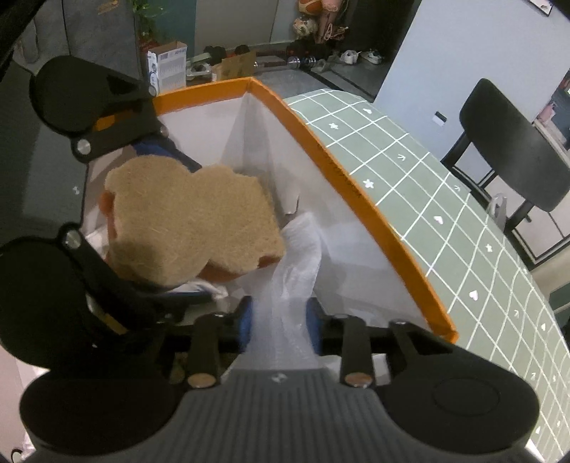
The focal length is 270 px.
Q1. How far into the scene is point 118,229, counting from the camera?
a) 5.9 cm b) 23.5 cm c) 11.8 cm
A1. c

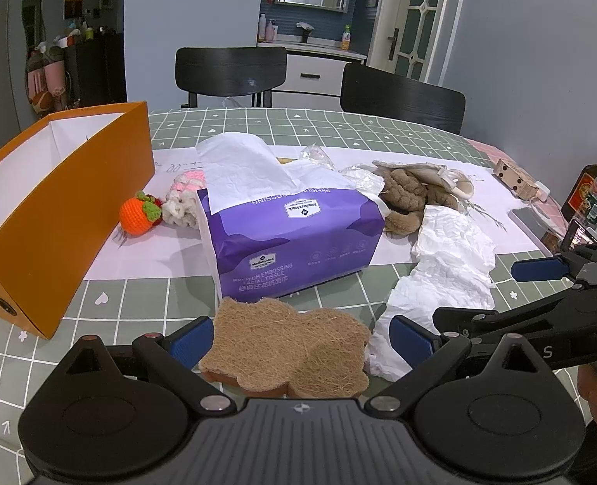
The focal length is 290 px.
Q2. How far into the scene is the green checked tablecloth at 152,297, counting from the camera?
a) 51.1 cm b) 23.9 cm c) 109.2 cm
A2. b

